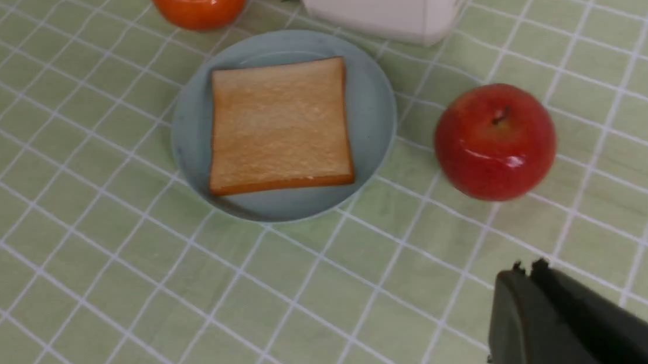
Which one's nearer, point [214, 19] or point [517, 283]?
point [517, 283]
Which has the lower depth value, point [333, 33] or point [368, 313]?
point [368, 313]
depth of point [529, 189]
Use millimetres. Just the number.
360
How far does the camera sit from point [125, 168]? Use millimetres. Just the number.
459
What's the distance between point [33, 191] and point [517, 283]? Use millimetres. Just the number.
461
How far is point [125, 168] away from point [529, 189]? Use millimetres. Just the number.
325
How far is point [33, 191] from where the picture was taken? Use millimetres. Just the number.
461
